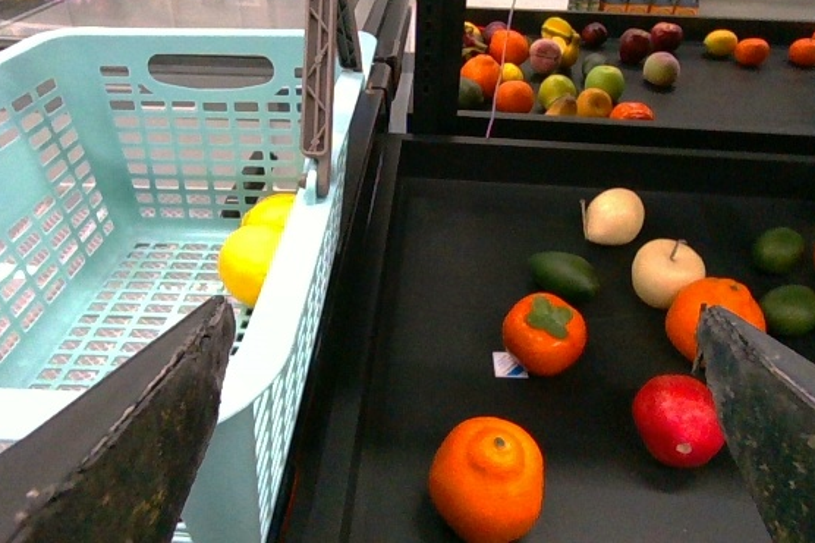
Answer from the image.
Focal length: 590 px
**Sideways move to line up with the lemon at column 249, row 261, please.**
left 12.9 cm

**What's the depth to the lemon at column 249, row 261?**
43.1 cm

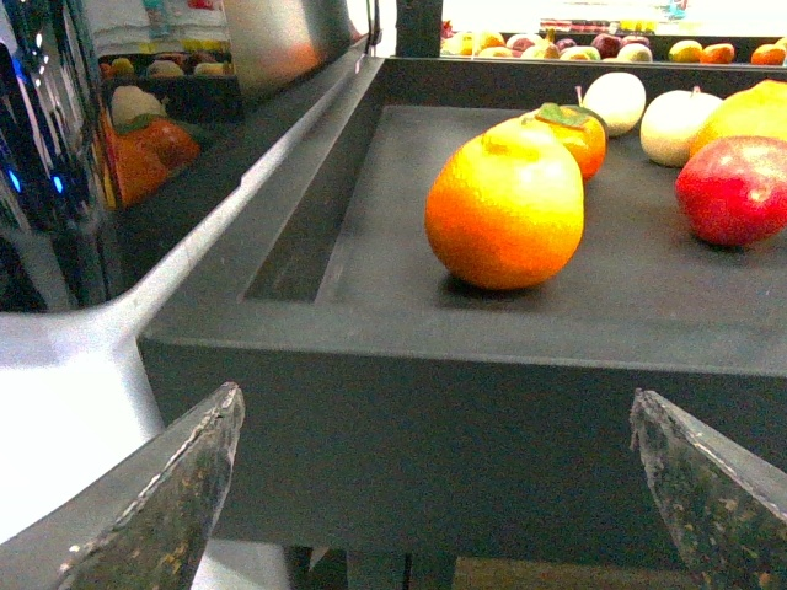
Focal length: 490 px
**Sideways move to line up with the lip, please.**
right 1.6 cm

**What's the depth to the big orange?**
24.3 cm

